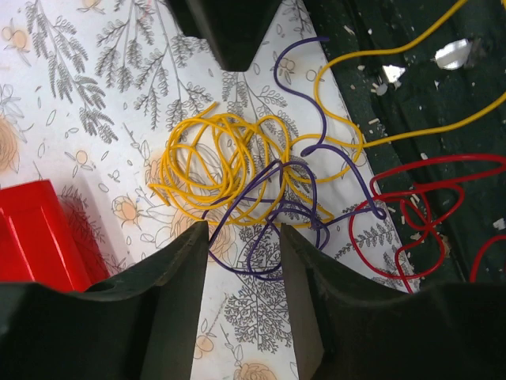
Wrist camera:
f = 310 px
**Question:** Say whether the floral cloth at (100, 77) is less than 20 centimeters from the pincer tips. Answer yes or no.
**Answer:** Yes

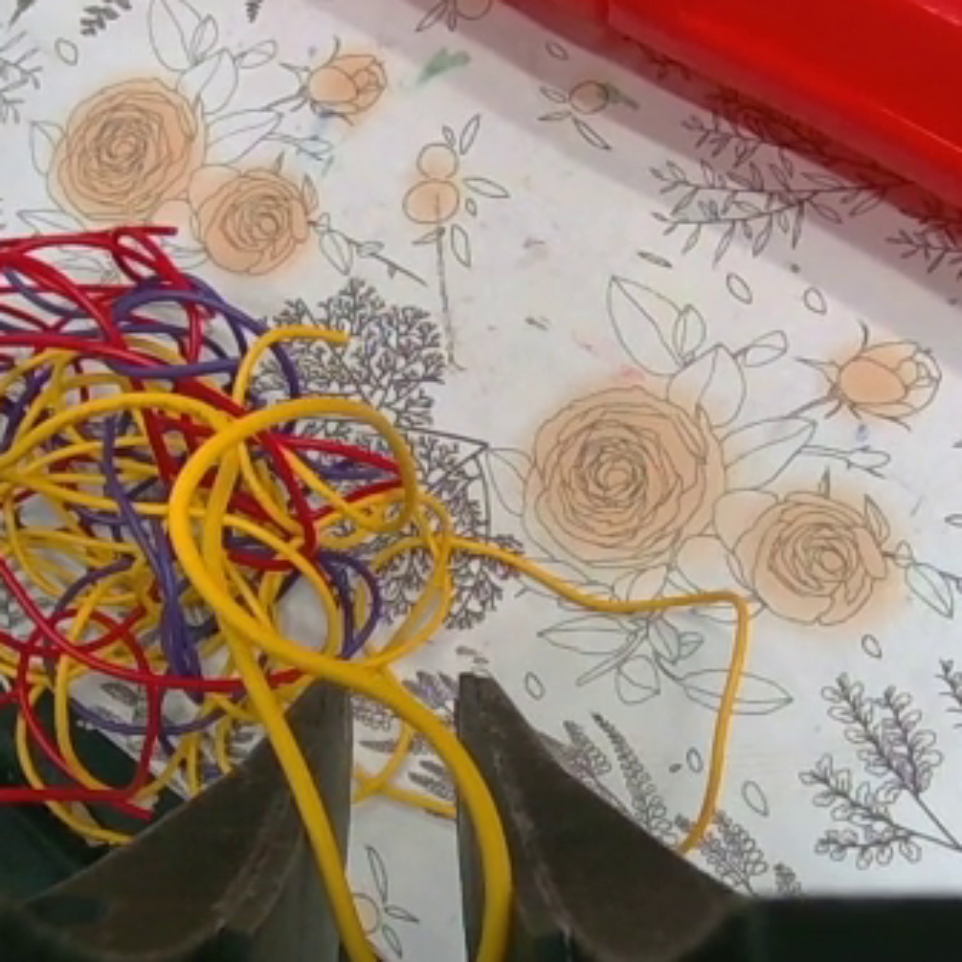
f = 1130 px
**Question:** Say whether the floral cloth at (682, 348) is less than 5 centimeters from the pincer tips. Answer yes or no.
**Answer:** No

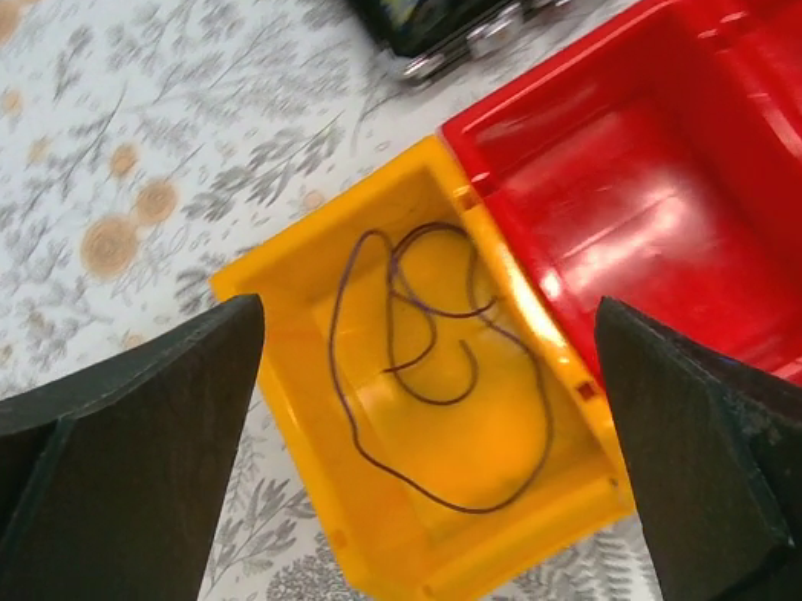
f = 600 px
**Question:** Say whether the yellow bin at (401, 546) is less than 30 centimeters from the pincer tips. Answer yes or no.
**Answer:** Yes

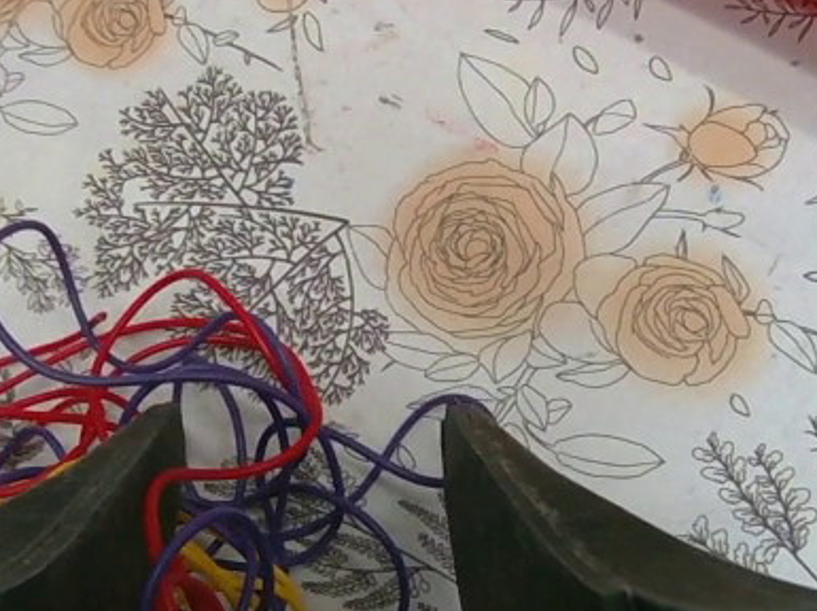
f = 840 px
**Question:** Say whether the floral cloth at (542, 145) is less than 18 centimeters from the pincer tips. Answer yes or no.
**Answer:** Yes

